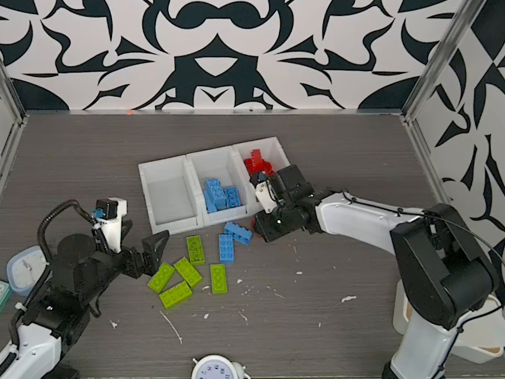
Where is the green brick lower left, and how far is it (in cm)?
(175, 296), 87.3 cm
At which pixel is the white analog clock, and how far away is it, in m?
(215, 378), 0.763 m
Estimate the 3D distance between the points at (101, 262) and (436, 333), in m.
0.476
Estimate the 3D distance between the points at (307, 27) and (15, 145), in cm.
88.4
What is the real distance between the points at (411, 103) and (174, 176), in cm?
75.5
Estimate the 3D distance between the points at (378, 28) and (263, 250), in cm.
65.0
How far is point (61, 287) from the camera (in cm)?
63.0
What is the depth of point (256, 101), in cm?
127.5
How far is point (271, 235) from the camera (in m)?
0.877
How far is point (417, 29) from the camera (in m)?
1.079
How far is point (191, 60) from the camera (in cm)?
115.6
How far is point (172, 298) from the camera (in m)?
0.870
